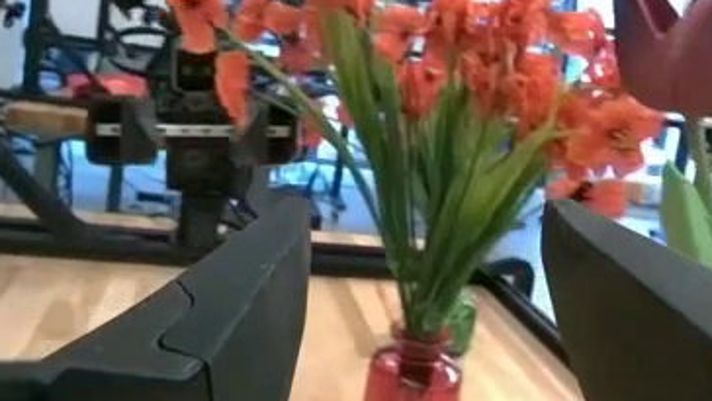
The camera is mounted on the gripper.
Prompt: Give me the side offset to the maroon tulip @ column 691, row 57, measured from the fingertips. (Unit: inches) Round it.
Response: 3 in right.

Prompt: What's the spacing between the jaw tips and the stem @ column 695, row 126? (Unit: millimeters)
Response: Looks like 115 mm.

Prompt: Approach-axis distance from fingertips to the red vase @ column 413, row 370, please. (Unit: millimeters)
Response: That'd be 174 mm.

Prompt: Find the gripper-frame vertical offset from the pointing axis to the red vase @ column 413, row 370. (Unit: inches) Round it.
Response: It's 7 in down.

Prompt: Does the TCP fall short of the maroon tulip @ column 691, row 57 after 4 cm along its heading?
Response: Yes

